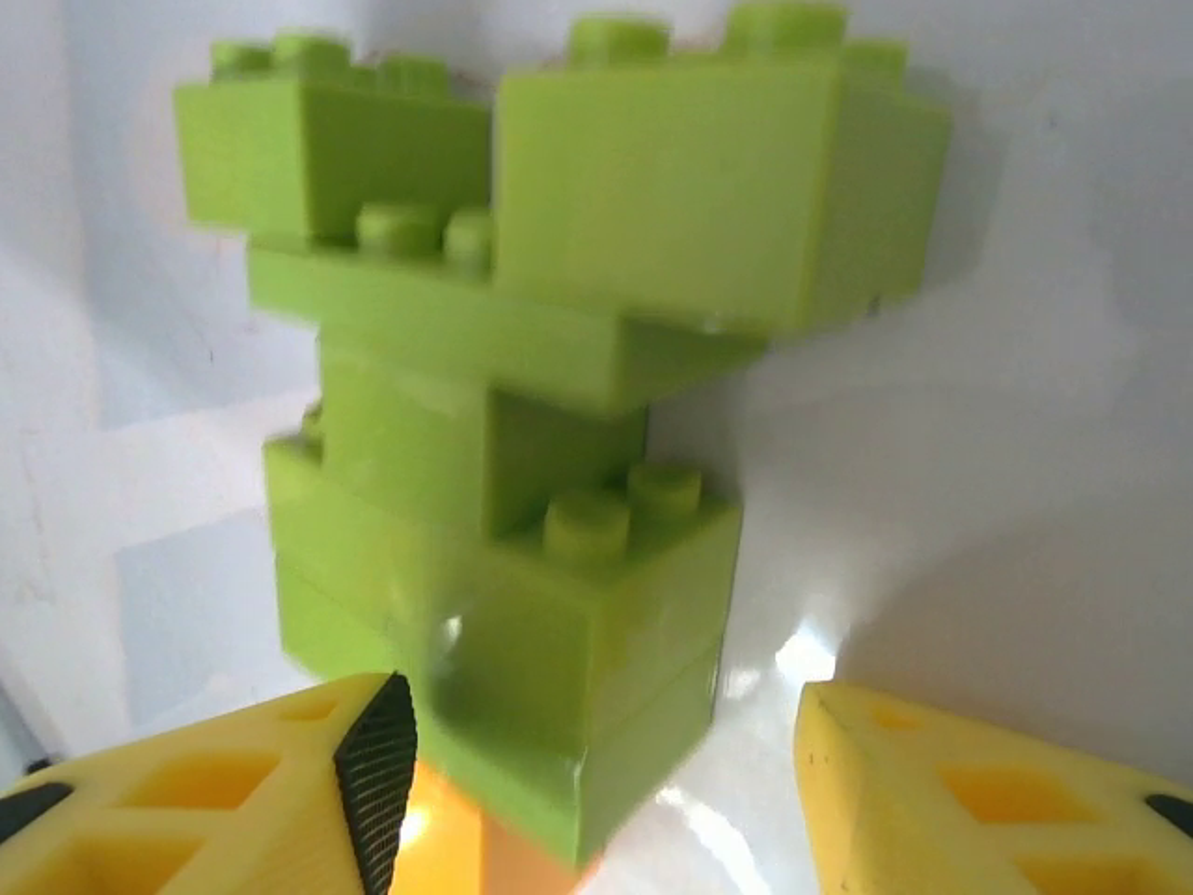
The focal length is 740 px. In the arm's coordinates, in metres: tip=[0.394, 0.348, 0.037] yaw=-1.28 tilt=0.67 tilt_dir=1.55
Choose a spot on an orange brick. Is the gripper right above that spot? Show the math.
Orange brick: at (438, 839)
Spot straight below the gripper: (603, 709)
Gap right in the image ≈ -0.020 m
Gap up in the image ≈ -0.023 m
Image right, in the arm's axes = (cos(yaw), sin(yaw)) = (cos(-1.28), sin(-1.28)) = (0.287, -0.958)
Image up, in the arm's axes = (-sin(yaw), cos(yaw)) = (0.958, 0.287)
Move = gap right × image right + gap up × image up = -0.020 × (0.287, -0.958) + (-0.023) × (0.958, 0.287) = (-0.028, 0.013) m
Goal = tip + move = (0.394, 0.348) + (-0.028, 0.013) = (0.366, 0.361) m
Distance to move = √((-0.028)² + 0.013²) = 0.031 m
Lined up (within 0.02 m)? 0.031 ≥ 0.02, so no
